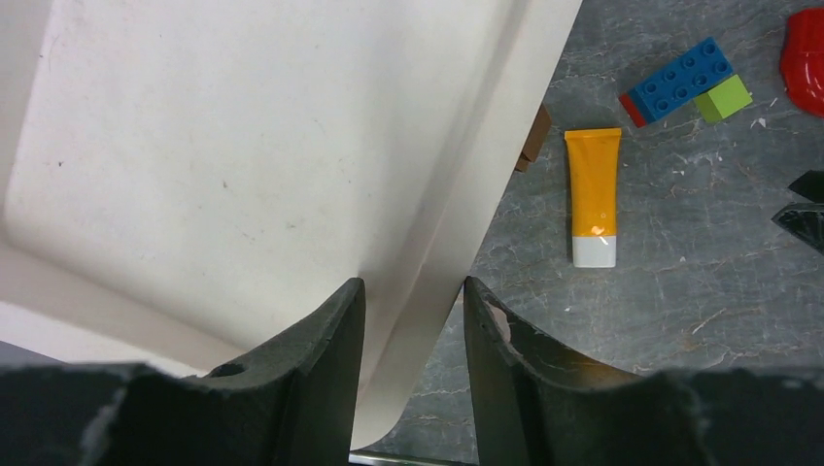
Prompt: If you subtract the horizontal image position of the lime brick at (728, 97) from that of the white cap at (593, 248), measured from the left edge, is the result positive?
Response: no

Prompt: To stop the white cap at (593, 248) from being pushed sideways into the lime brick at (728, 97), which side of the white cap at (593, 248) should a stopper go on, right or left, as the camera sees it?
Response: right

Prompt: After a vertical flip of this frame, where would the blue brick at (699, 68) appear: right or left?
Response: right

